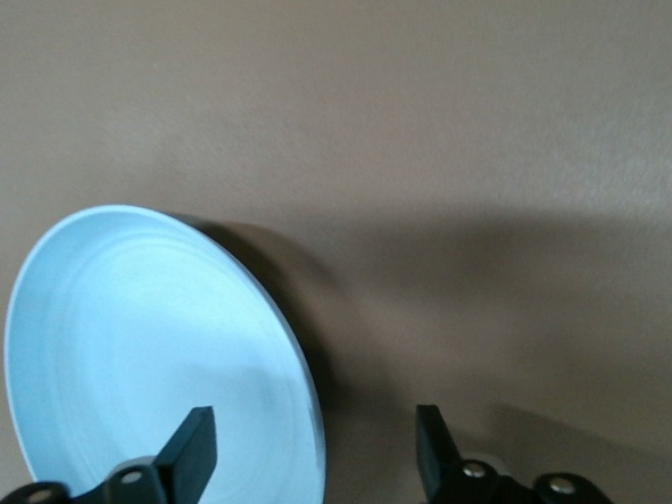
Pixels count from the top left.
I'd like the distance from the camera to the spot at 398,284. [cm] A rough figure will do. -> 18 centimeters
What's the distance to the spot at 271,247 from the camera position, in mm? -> 203 millimeters
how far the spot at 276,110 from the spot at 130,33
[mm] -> 106 millimeters
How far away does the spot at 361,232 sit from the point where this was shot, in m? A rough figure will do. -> 0.18 meters
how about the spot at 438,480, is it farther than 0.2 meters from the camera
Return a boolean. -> false
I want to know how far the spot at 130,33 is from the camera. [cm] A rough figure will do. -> 23 centimeters
